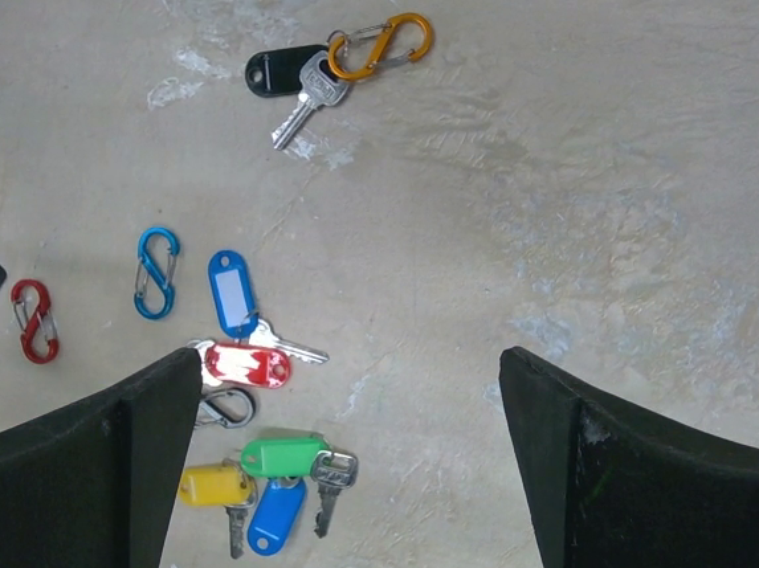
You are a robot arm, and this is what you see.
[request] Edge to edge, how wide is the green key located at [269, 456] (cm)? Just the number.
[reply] 2.1
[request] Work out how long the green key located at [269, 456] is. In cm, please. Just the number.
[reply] 4.1
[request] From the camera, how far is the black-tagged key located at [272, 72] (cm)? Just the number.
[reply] 26.5
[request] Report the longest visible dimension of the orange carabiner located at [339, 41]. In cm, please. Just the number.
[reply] 5.1
